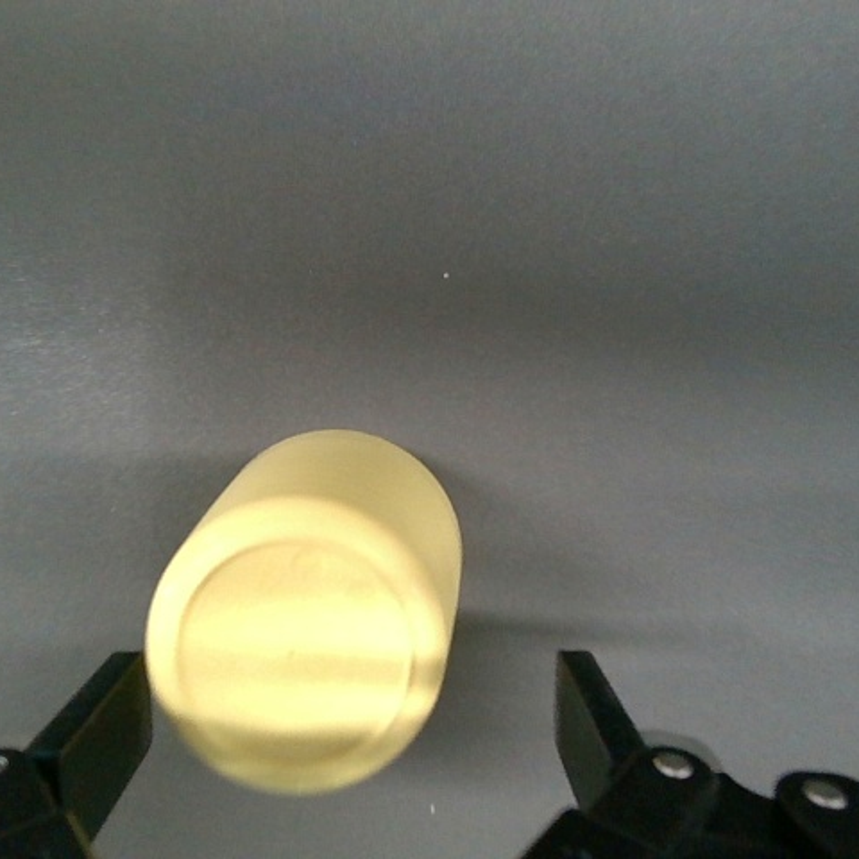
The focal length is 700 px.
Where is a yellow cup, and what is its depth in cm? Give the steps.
Location: (297, 643)
Opposite edges: (165, 574), (448, 645)
Apparent size = √((448 - 165)² + (645 - 574)²) = 292 px
Real size ≈ 5.5 cm
Distance from the camera = focal length · real size / apparent size = 700 · 5.5 / 292 = 13.2 cm
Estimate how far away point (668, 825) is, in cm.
9.0
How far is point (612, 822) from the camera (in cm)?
8.7
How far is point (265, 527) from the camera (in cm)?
12.8
